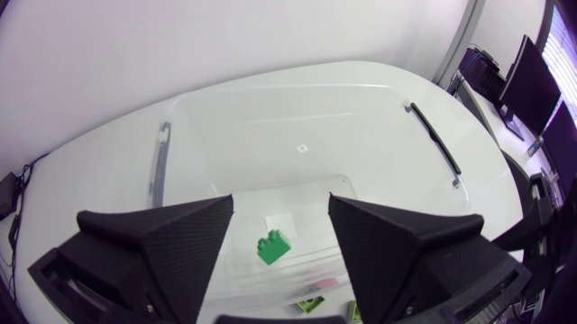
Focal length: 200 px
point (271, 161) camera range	28.0cm
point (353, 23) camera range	54.4cm
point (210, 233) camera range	7.6cm
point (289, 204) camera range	31.1cm
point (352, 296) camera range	22.2cm
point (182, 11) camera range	31.8cm
